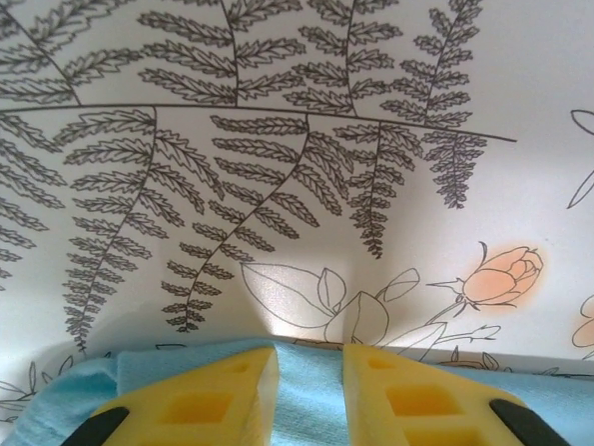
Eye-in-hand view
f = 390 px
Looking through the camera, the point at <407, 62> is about 6.4 cm away.
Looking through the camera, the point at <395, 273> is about 8.6 cm away.
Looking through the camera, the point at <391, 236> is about 8.1 cm away.
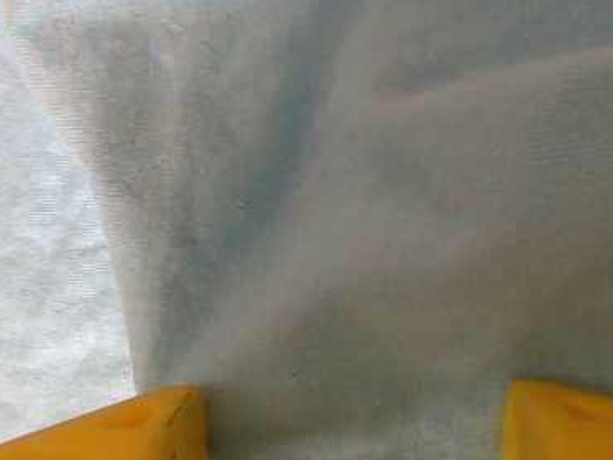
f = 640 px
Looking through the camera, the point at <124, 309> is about 12.6 cm away.
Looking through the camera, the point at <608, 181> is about 7.8 cm away.
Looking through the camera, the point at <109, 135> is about 12.0 cm away.
